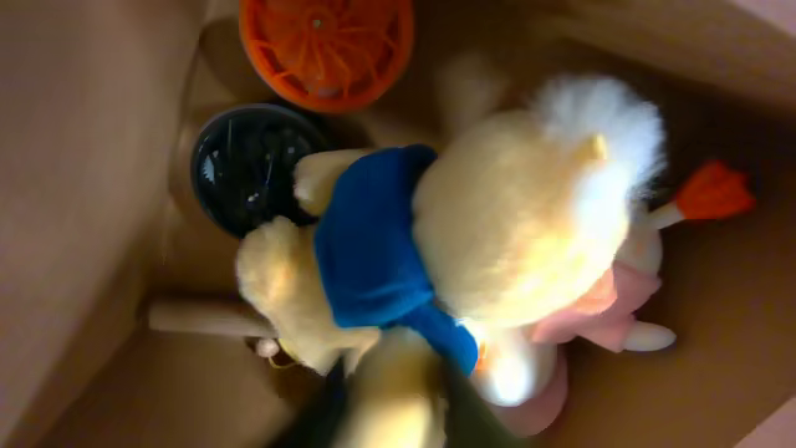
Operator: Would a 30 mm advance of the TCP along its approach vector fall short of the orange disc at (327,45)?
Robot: Yes.
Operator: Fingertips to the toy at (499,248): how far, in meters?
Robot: roughly 0.038 m
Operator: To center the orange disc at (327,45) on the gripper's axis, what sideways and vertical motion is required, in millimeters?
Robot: Go 21 mm left and 67 mm up.
